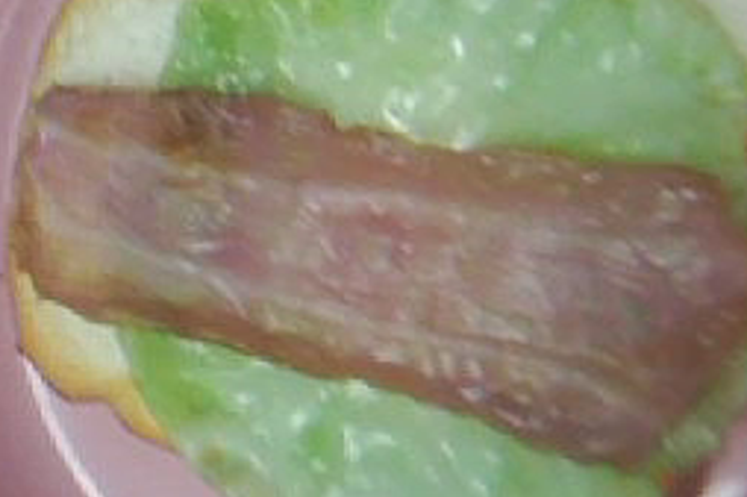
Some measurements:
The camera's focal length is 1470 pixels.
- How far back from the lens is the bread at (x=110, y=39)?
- 26.4 centimetres from the camera.
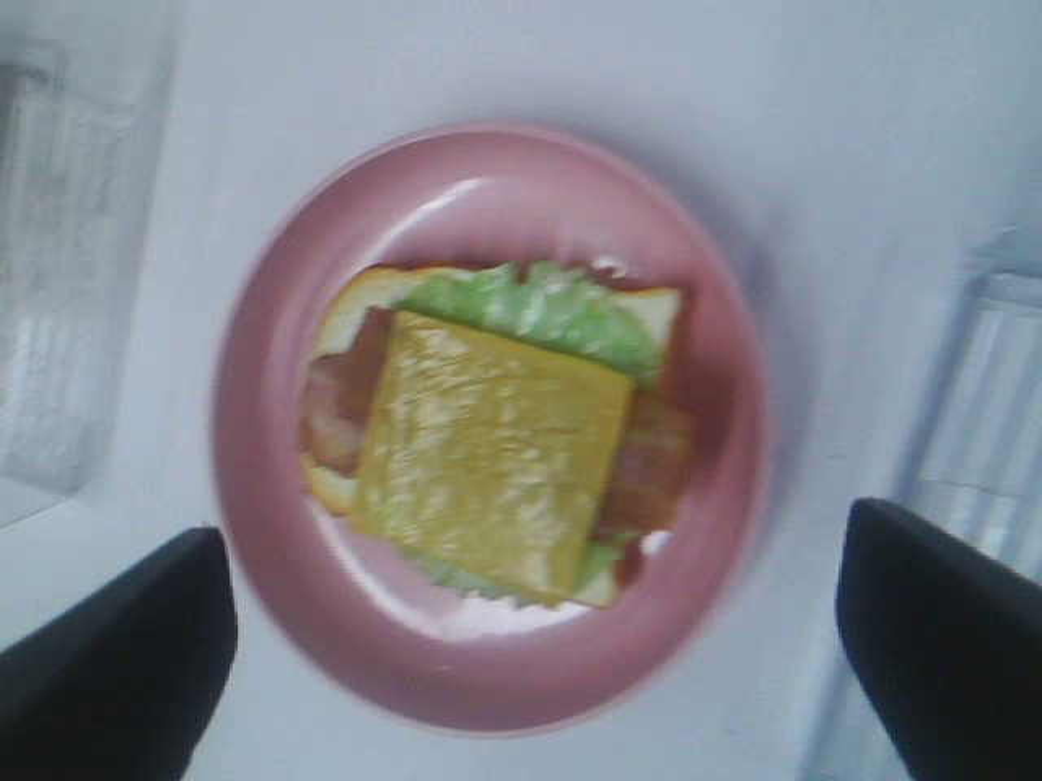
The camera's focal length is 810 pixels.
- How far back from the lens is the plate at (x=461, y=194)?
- 28.9 centimetres from the camera.
